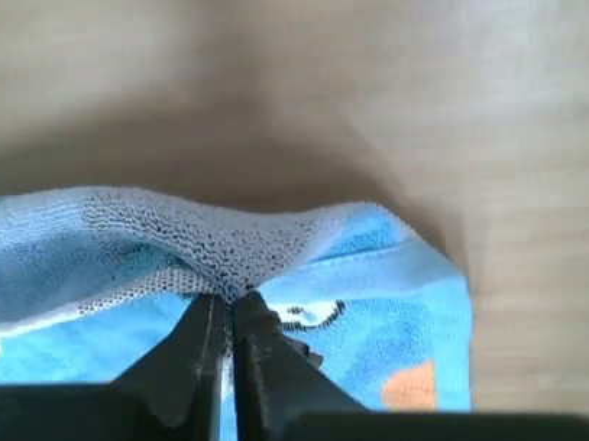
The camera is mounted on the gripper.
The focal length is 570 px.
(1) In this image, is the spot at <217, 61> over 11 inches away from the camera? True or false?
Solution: false
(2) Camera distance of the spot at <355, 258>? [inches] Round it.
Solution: 7 inches
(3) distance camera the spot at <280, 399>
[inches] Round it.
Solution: 3 inches
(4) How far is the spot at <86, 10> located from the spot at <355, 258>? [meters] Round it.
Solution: 0.10 meters
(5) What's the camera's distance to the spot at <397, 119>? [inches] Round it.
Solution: 7 inches
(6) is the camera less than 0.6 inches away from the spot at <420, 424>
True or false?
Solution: false
